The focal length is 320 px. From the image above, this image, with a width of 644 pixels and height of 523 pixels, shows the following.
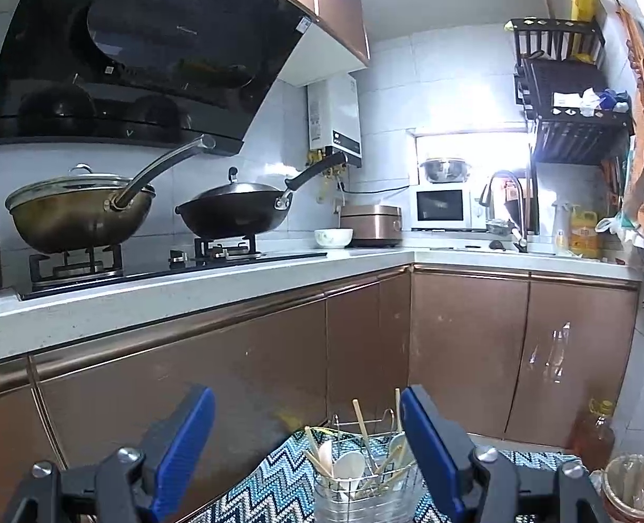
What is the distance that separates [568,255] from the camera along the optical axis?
3.986 feet

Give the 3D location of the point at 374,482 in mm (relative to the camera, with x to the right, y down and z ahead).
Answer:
(64, 249, 303)

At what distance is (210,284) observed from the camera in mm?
433

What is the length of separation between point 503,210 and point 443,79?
2.727ft

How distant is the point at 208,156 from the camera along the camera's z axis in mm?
1107

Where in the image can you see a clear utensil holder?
[365, 501]

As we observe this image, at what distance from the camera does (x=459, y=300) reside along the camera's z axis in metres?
1.103

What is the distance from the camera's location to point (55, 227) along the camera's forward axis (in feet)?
1.357

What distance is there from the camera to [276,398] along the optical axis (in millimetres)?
559

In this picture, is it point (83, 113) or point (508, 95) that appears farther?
point (508, 95)

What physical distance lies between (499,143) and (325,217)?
1.056m

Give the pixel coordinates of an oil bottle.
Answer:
(593,428)

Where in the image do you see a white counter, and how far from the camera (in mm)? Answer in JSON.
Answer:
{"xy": [155, 296], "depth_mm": 359}

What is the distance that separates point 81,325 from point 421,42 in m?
2.144

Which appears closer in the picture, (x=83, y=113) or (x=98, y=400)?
(x=98, y=400)

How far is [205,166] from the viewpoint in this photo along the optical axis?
109.1 centimetres

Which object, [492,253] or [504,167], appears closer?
[492,253]

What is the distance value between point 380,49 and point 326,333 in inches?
75.20

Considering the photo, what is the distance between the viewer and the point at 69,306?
0.265 meters

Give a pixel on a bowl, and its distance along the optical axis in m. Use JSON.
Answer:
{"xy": [334, 237], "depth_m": 1.459}

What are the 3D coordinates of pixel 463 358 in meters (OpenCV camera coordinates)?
(0.536, 0.350, 1.097)

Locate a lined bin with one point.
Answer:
(636, 497)
